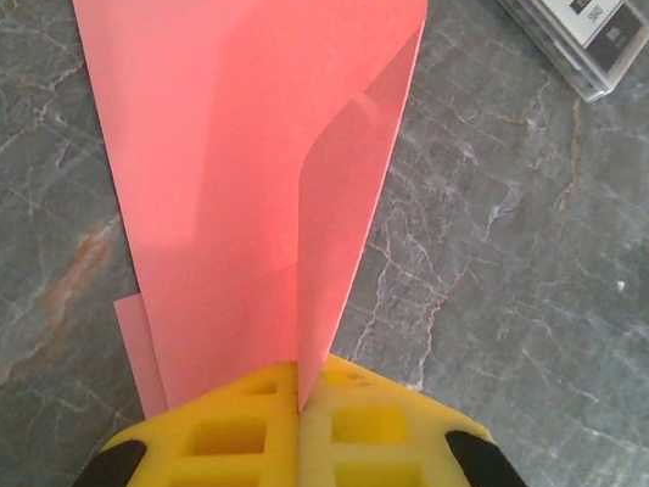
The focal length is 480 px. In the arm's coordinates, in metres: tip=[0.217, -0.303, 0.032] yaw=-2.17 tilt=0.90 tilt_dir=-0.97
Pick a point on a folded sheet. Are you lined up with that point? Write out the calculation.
Folded sheet: at (247, 129)
Where the gripper would land if lowered vertically: (272, 381)
Error right in the picture ≈ -0.009 m
Error up in the picture ≈ 0.063 m
Picture right, in the arm's axes = (cos(yaw), sin(yaw)) = (cos(-2.17), sin(-2.17)) = (-0.564, -0.826)
Picture up, in the arm's axes = (-sin(yaw), cos(yaw)) = (0.826, -0.564)
Move = error right * picture right + error up * picture up = -0.009 * (-0.564, -0.826) + 0.063 * (0.826, -0.564) = (0.057, -0.028) m
New position = tip + move = (0.217, -0.303) + (0.057, -0.028) = (0.274, -0.331) m
Length of the move = sqrt(0.057^2 + (-0.028)^2) = 0.064 m
Lined up (within 0.02 m)? 0.064 >= 0.02, so no
